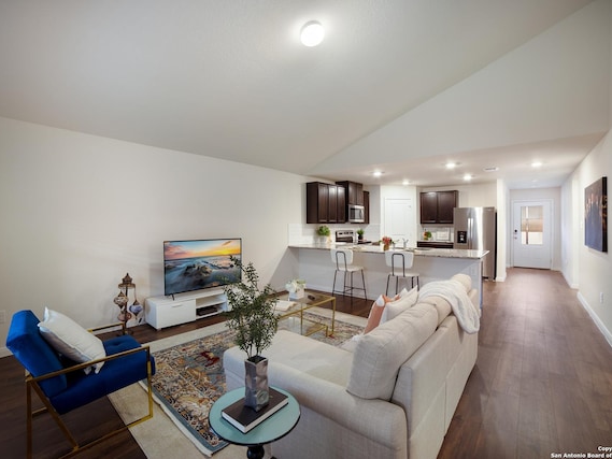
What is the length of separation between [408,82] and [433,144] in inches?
41.2

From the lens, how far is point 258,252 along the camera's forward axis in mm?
5683

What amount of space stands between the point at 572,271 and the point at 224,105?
761cm

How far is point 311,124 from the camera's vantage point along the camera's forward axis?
4597 millimetres

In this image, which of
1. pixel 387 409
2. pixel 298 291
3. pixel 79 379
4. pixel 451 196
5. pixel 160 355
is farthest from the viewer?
pixel 451 196

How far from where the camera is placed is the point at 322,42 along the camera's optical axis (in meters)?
3.16

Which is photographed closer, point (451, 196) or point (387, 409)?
point (387, 409)

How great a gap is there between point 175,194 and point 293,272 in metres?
2.93

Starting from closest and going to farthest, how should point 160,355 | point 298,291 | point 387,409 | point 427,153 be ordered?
point 387,409
point 160,355
point 298,291
point 427,153

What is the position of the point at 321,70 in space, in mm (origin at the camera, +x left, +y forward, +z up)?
(-171, 3538, 1867)

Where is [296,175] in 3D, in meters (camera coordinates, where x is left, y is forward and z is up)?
(0.22, 6.45, 1.15)

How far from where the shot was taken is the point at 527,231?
363 inches

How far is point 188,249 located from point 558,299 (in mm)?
6459

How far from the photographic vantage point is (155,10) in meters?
2.42

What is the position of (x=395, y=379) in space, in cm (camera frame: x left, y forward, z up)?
(-43, 148, -73)

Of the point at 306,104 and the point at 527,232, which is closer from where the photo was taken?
the point at 306,104

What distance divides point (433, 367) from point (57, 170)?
13.9 ft

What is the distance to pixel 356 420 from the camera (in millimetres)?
1390

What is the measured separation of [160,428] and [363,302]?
12.4 feet

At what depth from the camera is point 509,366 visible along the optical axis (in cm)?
302

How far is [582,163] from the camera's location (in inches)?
202

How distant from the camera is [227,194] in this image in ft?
17.0

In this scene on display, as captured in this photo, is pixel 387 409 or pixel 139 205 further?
pixel 139 205
